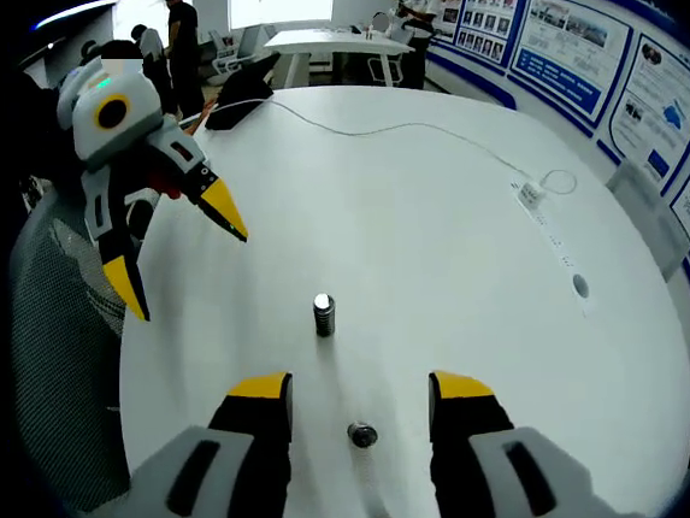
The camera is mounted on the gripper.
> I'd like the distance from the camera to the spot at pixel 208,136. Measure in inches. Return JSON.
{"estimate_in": 16.3}
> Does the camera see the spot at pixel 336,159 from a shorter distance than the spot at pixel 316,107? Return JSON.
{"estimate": true}
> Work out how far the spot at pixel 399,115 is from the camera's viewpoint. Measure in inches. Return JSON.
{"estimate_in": 19.1}
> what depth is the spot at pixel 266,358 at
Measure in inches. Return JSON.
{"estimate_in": 7.8}
